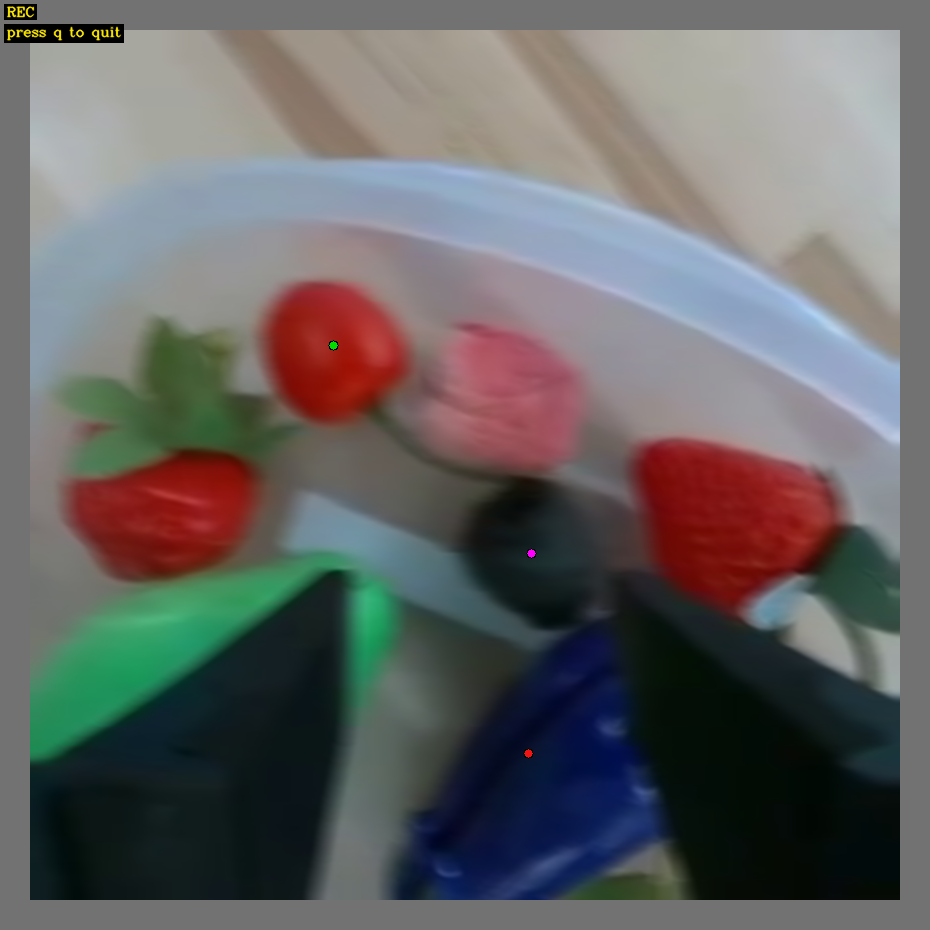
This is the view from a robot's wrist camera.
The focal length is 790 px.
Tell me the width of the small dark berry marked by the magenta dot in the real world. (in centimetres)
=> Roughly 2.7cm.
